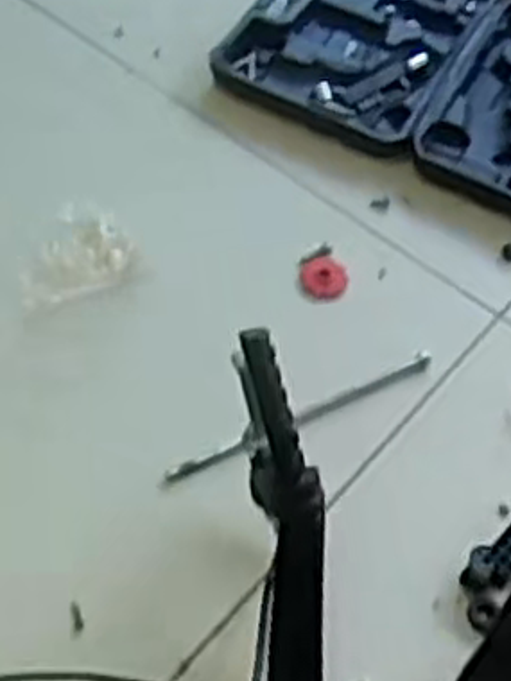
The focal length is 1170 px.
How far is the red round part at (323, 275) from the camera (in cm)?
88.1
